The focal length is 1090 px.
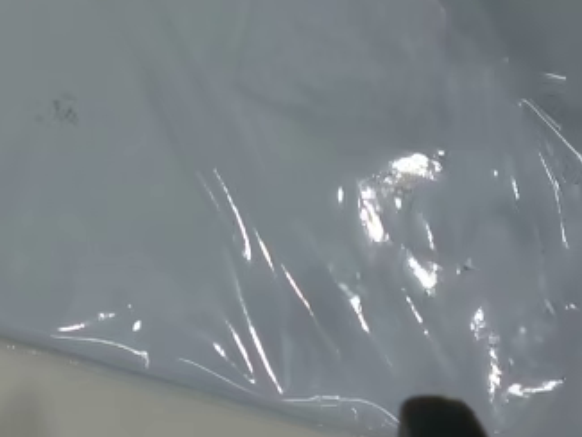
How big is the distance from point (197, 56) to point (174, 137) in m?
0.033

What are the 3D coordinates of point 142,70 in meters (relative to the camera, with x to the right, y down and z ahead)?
(-0.054, -0.054, 0.400)

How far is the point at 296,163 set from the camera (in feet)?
1.378

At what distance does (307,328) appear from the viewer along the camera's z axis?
41.0 centimetres

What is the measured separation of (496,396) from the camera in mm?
439

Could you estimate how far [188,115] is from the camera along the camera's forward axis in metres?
0.405

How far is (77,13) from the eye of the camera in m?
0.393

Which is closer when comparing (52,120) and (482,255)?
(52,120)

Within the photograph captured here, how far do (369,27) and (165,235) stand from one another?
0.123m

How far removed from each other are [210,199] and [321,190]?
46 mm

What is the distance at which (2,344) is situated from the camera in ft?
1.192

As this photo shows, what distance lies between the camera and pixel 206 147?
406mm

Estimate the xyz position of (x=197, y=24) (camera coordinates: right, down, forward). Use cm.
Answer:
(-3.5, -7.3, 41.2)

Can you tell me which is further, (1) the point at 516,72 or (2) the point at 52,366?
(1) the point at 516,72

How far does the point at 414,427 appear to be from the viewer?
0.118 m

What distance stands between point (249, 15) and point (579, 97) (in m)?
0.148

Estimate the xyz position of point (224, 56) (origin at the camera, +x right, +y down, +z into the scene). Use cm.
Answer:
(-2.5, -6.2, 41.5)

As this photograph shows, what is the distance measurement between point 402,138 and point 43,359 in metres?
0.167

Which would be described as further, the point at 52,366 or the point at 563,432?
the point at 563,432

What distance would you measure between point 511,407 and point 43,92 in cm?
21.8

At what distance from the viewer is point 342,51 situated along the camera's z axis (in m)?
0.436
